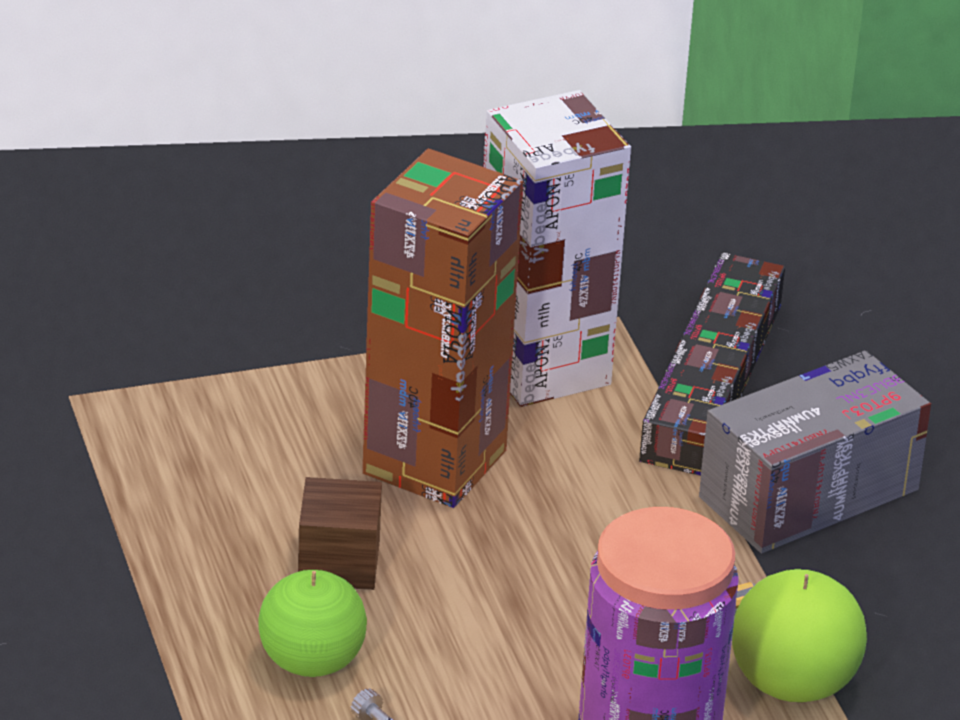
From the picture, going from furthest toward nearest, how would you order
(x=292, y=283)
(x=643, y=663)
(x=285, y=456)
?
(x=292, y=283)
(x=285, y=456)
(x=643, y=663)

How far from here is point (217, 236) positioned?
101.97 inches

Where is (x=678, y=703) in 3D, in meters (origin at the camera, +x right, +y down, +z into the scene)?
(0.116, 0.201, 2.105)

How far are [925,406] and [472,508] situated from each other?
0.992ft

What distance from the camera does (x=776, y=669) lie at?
2.171m

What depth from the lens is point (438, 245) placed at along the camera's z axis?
2.237m

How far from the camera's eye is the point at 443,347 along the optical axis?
7.479ft

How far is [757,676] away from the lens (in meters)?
2.184

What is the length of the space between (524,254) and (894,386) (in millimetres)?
258

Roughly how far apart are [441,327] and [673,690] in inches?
12.11

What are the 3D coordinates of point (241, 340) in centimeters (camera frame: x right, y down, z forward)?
(-16.5, -1.3, 248.9)

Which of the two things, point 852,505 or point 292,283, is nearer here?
point 852,505

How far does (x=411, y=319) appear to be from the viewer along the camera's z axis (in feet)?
7.482

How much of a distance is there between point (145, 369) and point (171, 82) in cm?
175.1

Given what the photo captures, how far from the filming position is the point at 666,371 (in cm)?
242.2

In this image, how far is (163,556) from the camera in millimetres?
2297
